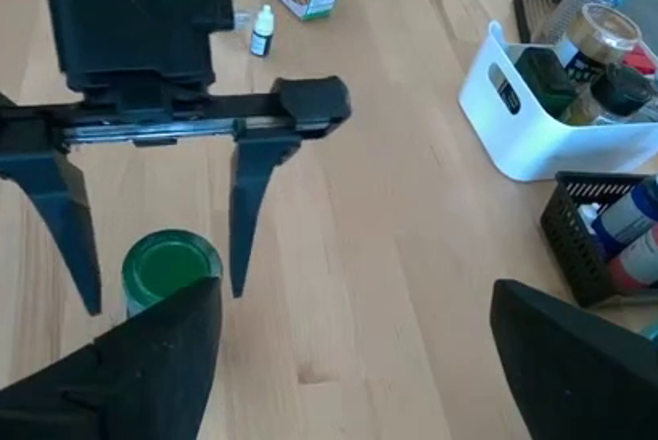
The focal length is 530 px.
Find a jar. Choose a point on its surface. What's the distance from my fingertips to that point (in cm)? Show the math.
Where the fingertips would meet: at (363, 301), depth ≈ 10.9 cm
Jar: at (171, 268), depth ≈ 23.6 cm
Forward = object depth − fingertip depth = 23.6 − 10.9 = 12.7 cm
Right of the fingertips ≈ -7.4 cm
Down from the fingertips ≈ 0.7 cm
Distance = √(forward² + right² + down²) = √(12.7² + (-7.4)² + 0.7²) = 14.7 cm
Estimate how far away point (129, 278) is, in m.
0.23
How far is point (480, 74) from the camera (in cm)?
49.2
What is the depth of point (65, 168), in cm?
22.2
